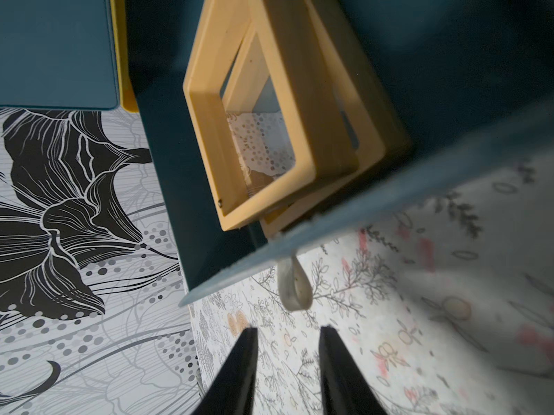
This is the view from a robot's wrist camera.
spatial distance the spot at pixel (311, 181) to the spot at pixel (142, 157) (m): 0.649
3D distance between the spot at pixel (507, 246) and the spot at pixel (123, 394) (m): 0.752
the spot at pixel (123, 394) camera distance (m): 0.551
